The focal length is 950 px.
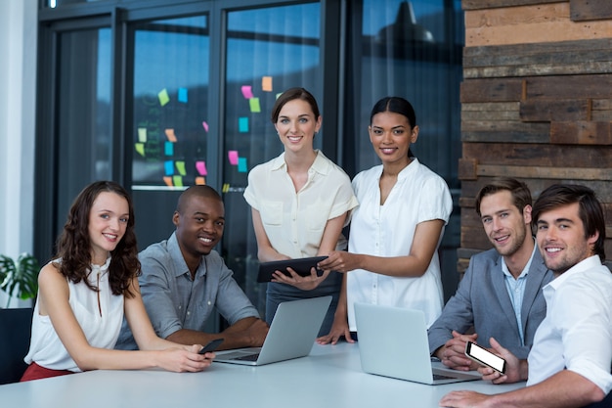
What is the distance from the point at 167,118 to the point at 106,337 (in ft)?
11.1

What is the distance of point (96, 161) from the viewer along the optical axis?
6988 mm

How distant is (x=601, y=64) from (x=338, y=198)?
4.34 feet

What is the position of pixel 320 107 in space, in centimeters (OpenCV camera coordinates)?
(8, -56, 548)

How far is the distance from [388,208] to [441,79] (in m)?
1.97

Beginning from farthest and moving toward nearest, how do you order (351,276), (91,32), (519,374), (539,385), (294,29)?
(91,32) → (294,29) → (351,276) → (519,374) → (539,385)

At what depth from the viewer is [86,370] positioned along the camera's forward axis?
3.11m

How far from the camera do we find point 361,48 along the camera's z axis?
5480mm

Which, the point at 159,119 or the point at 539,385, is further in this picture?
the point at 159,119

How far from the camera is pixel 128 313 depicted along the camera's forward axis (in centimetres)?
332

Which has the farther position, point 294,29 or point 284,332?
point 294,29

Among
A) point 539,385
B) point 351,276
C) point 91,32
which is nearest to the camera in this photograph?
point 539,385

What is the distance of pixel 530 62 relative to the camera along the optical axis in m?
4.34

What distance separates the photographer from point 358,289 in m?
3.86

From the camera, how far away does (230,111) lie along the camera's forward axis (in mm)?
6055

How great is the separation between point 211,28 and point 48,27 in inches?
68.1

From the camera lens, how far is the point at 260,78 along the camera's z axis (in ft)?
19.4

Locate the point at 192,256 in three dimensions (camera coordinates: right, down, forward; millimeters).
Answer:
(-445, 206, 3703)

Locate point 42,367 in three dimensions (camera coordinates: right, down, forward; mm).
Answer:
(-876, 543, 3154)

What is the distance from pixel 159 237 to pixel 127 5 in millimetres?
1626

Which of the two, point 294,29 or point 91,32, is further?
point 91,32

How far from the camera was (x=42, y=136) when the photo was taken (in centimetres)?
718

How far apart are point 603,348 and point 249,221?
3806mm
